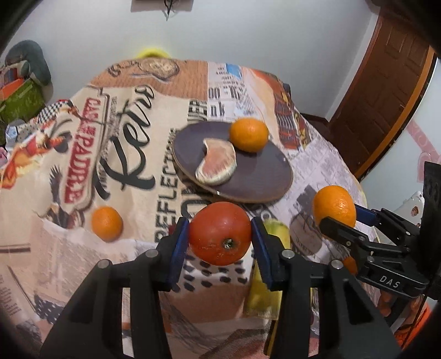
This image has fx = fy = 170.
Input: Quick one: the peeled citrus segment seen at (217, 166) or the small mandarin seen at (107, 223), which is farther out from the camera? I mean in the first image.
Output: The peeled citrus segment.
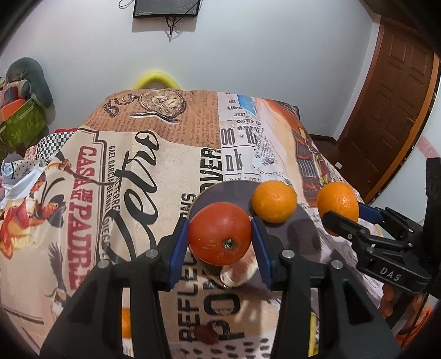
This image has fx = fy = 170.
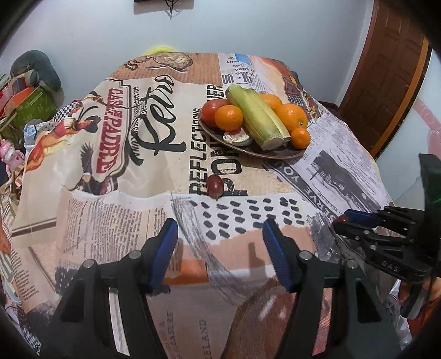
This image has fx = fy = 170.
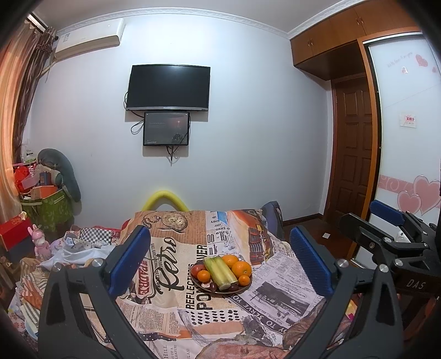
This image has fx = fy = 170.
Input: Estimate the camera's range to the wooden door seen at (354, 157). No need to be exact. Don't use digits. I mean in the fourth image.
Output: One hundred sixty-one centimetres.
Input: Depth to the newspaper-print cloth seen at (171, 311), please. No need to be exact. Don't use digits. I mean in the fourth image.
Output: Thirty-one centimetres.
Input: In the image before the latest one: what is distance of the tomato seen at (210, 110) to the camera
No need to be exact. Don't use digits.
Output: Twenty-three centimetres.
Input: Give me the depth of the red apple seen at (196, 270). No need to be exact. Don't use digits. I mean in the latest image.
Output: Forty-four centimetres.
